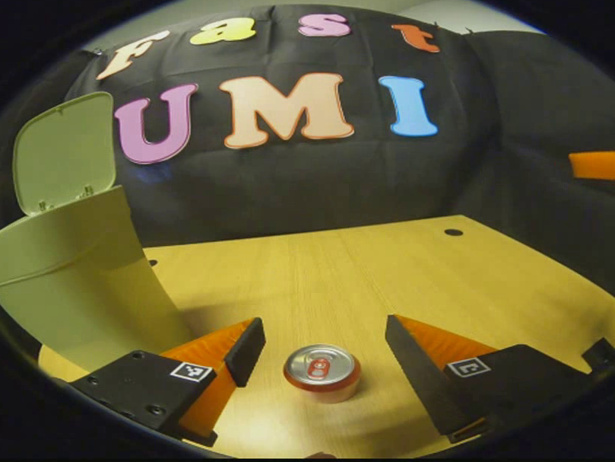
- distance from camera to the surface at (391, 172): 69.4 cm.
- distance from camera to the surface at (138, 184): 60.6 cm.
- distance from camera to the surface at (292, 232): 77.3 cm.
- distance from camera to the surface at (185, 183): 63.5 cm.
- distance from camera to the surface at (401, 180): 71.1 cm.
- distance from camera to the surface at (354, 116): 59.5 cm.
